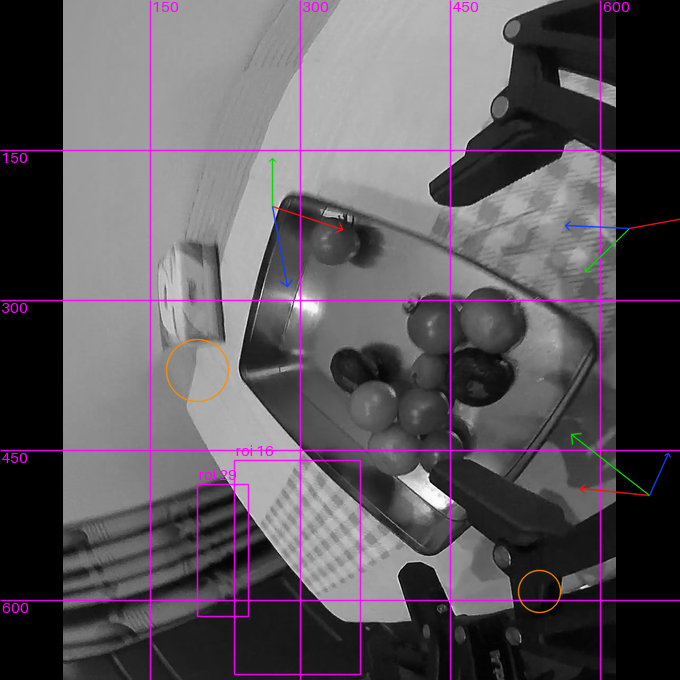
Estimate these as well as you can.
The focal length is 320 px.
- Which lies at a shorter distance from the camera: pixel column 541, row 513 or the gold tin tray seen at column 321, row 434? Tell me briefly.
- I'd say pixel column 541, row 513.
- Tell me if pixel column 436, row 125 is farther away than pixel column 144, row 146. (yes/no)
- No
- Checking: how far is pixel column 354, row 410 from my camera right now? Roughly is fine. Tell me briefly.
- About 0.21 metres.
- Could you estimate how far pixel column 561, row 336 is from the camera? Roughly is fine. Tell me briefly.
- Looks like 0.16 metres.
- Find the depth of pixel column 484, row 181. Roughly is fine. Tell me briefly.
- Depth: 0.08 metres.
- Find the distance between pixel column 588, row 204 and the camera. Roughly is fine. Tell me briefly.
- The camera is 0.13 metres from pixel column 588, row 204.
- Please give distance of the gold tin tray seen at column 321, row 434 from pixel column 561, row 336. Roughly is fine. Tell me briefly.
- Roughly 0.20 metres in a straight line.
